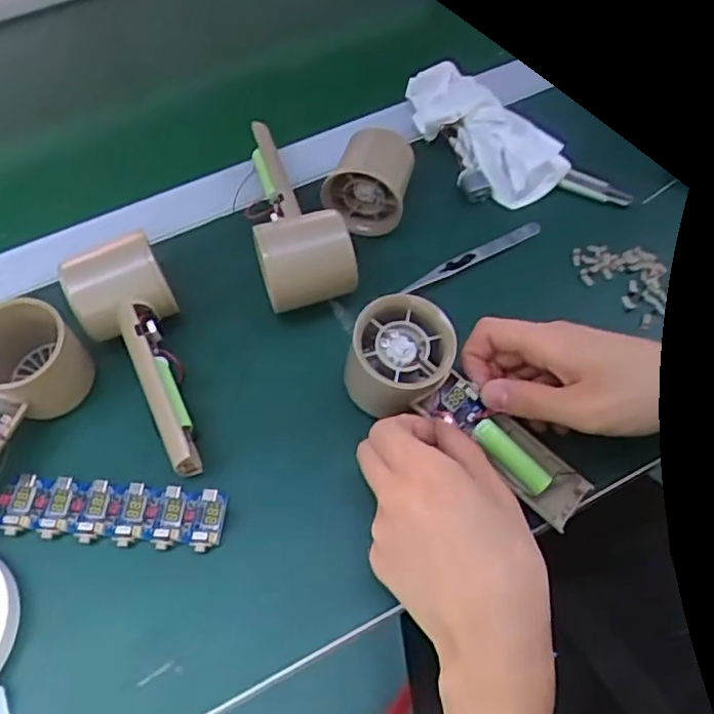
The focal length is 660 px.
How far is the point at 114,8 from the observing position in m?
0.682

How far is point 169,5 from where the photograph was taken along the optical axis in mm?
737

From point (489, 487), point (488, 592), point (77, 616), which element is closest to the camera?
point (488, 592)

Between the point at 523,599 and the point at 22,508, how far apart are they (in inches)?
10.83

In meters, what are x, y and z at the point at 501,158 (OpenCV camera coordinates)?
(0.106, -0.146, 0.483)

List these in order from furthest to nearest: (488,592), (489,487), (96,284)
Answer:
(96,284), (489,487), (488,592)

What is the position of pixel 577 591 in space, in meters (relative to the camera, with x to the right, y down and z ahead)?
(0.141, 0.150, 0.422)

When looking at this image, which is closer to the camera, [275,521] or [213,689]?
[213,689]

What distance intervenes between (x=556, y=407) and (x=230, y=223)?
0.265 meters

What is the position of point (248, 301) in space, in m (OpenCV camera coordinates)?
(-0.073, -0.038, 0.442)

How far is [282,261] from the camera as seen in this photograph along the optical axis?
40.8 centimetres

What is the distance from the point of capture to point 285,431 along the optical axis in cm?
40.7

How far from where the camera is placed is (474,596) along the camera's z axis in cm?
28.0

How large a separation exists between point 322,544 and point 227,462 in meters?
0.075

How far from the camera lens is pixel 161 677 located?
1.094 ft

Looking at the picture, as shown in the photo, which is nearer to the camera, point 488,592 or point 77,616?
point 488,592

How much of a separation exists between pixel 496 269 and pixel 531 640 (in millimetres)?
252

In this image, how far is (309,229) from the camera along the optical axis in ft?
1.366

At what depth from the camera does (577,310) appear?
43.4 cm

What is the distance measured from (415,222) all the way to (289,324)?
115mm

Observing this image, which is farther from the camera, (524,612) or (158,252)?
(158,252)

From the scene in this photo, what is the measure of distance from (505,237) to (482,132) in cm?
8.9

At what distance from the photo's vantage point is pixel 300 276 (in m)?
0.414
